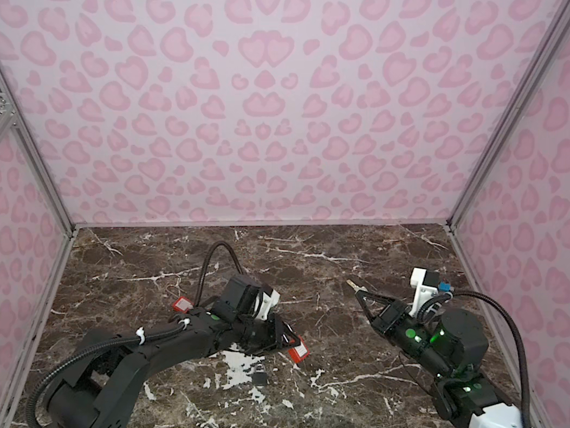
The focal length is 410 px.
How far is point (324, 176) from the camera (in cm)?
114.1
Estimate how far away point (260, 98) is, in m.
0.974
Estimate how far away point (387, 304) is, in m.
0.720
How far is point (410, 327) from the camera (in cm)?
67.8
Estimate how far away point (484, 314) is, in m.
1.046
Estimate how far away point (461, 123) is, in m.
1.020
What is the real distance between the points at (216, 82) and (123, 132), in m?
0.273
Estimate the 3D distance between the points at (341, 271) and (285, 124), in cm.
41.9
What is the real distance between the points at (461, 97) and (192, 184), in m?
0.713
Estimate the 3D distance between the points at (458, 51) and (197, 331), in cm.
83.1
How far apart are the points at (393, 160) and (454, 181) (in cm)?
20.6
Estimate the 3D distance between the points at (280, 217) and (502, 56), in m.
0.661
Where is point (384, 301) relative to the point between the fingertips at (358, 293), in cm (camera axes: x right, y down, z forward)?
3.4, 1.1, -4.4
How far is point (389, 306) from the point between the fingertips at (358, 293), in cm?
7.0
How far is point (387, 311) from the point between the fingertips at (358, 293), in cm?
7.4
